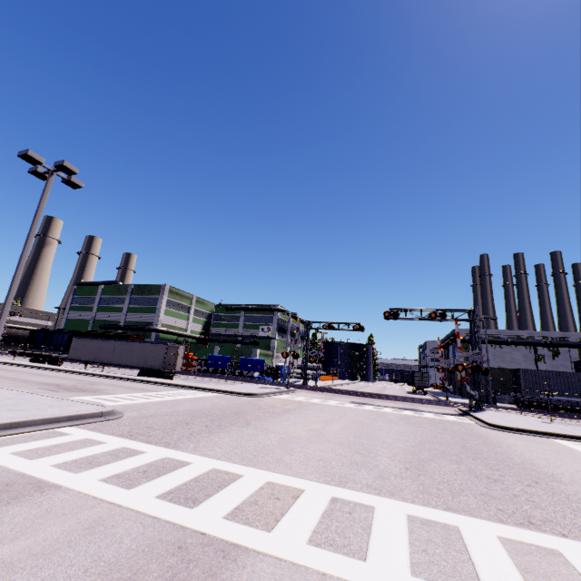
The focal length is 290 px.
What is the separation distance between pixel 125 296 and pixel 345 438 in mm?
56549

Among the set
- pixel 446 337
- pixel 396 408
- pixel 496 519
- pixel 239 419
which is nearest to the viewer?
pixel 496 519

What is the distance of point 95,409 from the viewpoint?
10.7 meters

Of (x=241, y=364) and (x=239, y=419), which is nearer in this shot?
(x=239, y=419)

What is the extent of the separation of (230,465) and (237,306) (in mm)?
58025

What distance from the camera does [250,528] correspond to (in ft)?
14.5

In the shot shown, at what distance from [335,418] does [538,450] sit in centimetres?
860

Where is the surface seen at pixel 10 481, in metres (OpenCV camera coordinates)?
(-5.05, 3.45, 5.24)

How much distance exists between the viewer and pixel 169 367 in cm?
3011

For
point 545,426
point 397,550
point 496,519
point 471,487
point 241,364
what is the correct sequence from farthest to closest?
point 241,364
point 545,426
point 471,487
point 496,519
point 397,550

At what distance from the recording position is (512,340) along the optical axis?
43719 millimetres

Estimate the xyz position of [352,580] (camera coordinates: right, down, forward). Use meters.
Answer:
(0.75, 3.52, 3.52)

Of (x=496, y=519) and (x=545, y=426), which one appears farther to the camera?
(x=545, y=426)

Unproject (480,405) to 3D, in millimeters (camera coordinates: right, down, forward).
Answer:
(16183, 9772, 24719)

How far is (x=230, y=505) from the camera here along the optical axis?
16.7ft

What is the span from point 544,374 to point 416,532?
3351cm

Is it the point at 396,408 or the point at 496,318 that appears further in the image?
the point at 496,318

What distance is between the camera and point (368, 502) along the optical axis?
5711 millimetres

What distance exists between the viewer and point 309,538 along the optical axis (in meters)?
4.30

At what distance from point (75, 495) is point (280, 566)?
3787 mm

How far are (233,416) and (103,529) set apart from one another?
9837mm

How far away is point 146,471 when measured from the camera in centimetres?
624

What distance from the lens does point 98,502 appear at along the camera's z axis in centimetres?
480
